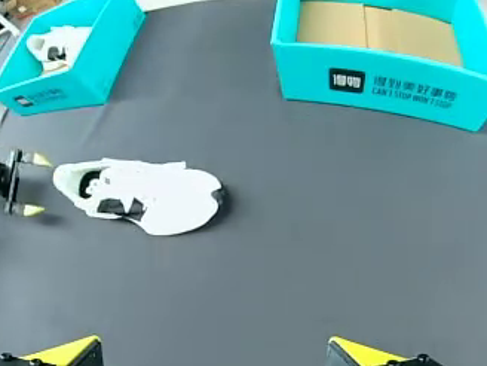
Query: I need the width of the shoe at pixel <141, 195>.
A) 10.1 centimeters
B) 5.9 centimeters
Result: A
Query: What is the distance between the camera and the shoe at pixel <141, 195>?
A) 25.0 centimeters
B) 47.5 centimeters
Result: B
